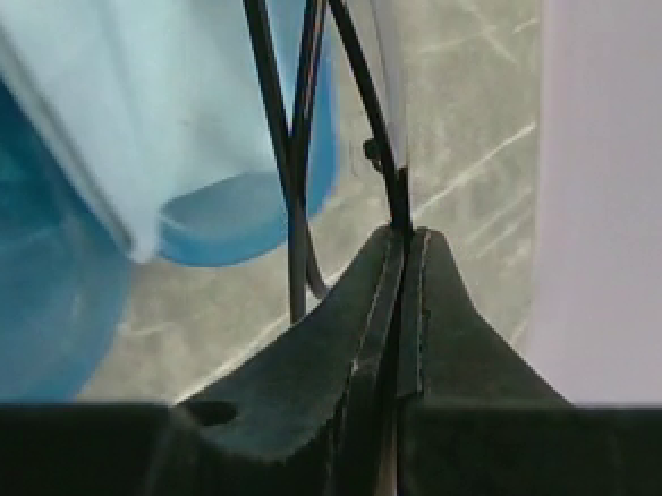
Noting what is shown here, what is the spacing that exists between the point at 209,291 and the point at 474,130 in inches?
7.49

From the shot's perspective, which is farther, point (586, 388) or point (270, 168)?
point (586, 388)

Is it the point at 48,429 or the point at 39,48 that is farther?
the point at 39,48

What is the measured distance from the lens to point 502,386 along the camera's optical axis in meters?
0.08

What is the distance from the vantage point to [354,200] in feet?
1.14

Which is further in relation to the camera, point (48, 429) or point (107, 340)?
point (107, 340)

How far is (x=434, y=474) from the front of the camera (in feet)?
0.11

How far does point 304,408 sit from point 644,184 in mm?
485

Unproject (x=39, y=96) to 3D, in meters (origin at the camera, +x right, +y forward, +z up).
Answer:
(-0.057, 0.182, 0.030)

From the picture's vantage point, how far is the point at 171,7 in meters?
0.20

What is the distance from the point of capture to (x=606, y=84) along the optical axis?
49.4cm

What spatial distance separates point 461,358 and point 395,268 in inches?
1.28

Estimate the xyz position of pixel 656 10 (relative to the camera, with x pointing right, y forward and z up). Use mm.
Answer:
(173, 447, 126)

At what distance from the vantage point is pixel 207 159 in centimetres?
23.4

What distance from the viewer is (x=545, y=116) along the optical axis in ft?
1.68

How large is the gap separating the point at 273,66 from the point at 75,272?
9.0 centimetres

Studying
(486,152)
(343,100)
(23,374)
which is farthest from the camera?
(486,152)

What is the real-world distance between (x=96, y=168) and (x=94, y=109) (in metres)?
0.01

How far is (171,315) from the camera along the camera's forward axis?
0.898 feet

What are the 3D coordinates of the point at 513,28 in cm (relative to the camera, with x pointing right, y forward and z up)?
(9.0, 42.8, 10.9)

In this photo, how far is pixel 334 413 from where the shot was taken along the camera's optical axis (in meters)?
0.08

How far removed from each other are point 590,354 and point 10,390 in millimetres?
483

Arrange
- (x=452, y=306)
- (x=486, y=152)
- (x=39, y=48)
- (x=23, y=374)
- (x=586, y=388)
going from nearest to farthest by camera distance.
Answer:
(x=452, y=306) < (x=39, y=48) < (x=23, y=374) < (x=486, y=152) < (x=586, y=388)
